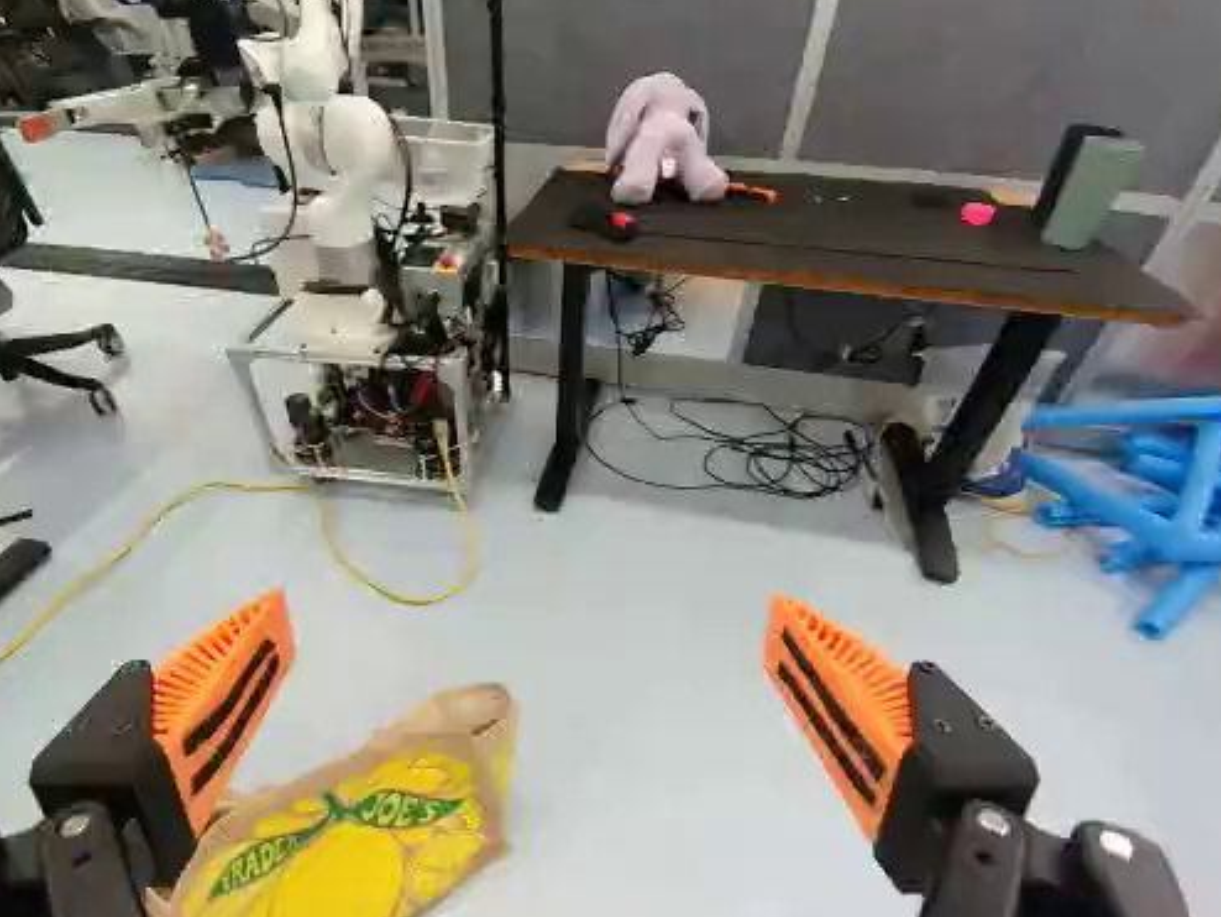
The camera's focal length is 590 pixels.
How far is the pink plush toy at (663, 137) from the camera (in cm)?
122.8
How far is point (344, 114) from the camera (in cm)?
94.4
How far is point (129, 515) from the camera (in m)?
1.43
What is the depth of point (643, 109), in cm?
119.7
